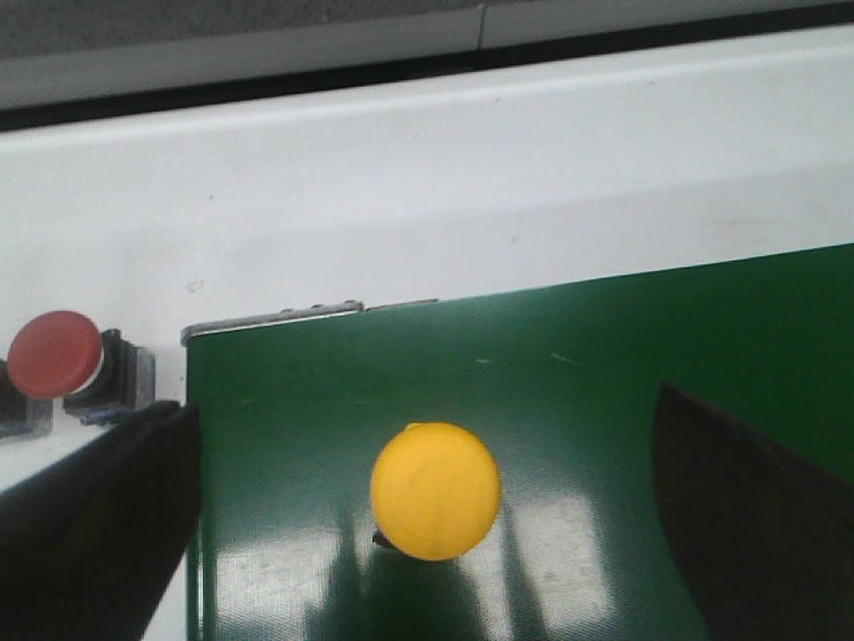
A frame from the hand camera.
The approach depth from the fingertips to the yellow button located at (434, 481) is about 0.04 m.
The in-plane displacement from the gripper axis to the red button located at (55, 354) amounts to 0.15 m to the left and 0.05 m down.
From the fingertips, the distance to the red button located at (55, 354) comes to 0.22 m.
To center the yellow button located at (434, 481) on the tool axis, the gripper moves 0.00 m to the right and 0.03 m down.
